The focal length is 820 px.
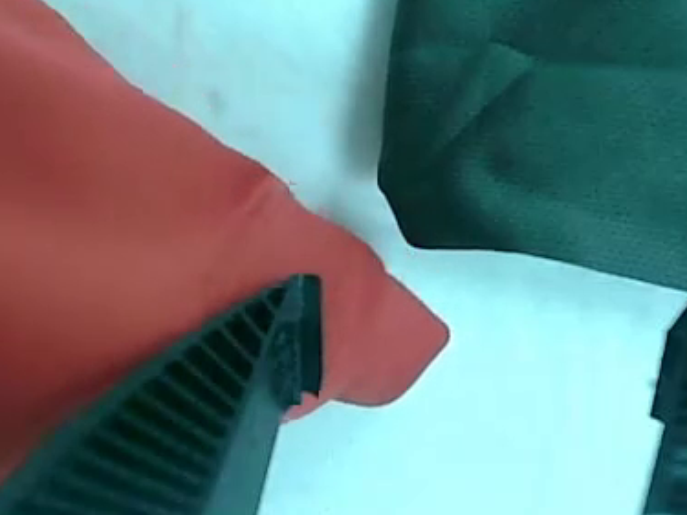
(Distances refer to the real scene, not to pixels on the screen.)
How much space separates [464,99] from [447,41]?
1.2cm

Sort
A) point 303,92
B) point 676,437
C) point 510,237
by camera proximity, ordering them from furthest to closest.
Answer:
point 303,92 > point 510,237 > point 676,437

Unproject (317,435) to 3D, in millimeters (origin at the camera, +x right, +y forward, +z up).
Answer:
(-6, 184, -38)

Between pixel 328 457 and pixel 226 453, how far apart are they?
0.089m

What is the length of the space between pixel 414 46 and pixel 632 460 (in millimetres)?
104

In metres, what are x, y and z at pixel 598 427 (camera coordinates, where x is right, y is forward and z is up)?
(0.056, 0.184, -0.037)

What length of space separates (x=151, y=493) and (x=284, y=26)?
102 mm

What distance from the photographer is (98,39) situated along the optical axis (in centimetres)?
16.4

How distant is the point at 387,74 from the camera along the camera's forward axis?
158mm

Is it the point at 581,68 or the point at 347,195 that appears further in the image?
the point at 347,195

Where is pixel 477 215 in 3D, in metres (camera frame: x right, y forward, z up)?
(0.023, 0.140, 0.007)

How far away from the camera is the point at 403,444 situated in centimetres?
18.5

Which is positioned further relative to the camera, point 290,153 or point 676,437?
point 290,153

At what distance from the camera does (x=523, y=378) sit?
18.2 cm

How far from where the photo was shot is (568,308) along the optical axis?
0.584 ft

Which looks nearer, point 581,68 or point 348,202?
point 581,68

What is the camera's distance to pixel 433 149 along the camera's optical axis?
0.477 feet

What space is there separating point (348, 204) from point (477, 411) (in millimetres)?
54

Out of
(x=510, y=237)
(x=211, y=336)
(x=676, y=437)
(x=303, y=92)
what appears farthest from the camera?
(x=303, y=92)

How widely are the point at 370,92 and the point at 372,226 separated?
0.028 m

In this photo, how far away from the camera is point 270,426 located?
0.397 feet

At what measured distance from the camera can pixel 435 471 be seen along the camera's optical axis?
0.186 m

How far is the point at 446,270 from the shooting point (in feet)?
0.577
